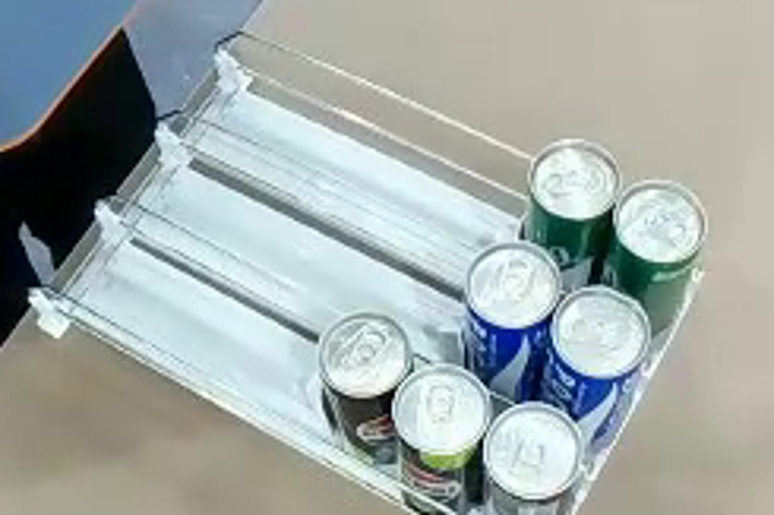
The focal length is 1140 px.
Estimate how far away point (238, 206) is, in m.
0.791
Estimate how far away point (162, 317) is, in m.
0.769
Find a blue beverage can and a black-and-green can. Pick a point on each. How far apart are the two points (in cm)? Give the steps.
Blue beverage can: at (513, 282), depth ≈ 58.8 cm
Black-and-green can: at (661, 219), depth ≈ 58.7 cm
Gap across the image ≈ 9.2 cm
Depth gap = 58.8 − 58.7 = 0.1 cm
Total distance = √(gap across the image² + depth gap²) = √(9.2² + 0.1²) = 9.2 cm
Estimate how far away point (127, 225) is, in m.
0.798
